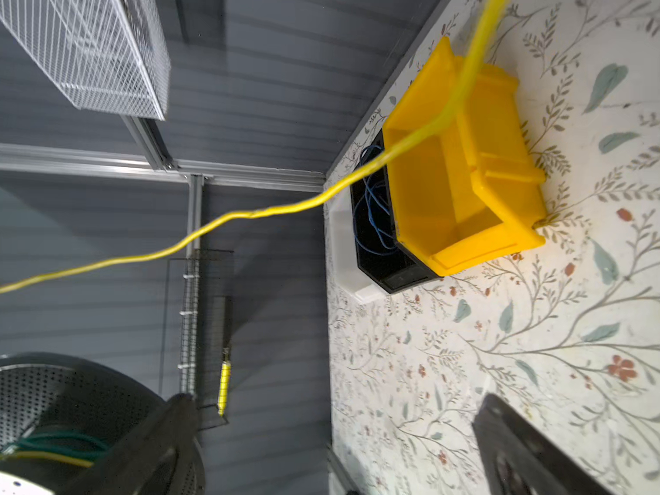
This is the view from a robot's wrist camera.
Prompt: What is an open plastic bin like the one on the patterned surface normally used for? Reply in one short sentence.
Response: It is normally used for holding and sorting small items.

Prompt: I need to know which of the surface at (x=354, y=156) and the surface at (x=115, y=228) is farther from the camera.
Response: The surface at (x=115, y=228).

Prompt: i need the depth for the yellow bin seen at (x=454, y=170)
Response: Maybe 34 centimetres.

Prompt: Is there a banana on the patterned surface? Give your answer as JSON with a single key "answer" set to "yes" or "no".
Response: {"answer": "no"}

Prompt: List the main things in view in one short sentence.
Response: There are yellow, black and white bins on a floral surface, a yellow cord, a white wire basket, a dark perforated basket, a dark wire rack and a grey panelled wall with metal rails.

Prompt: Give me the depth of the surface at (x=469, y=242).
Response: It's roughly 27 centimetres from the lens.

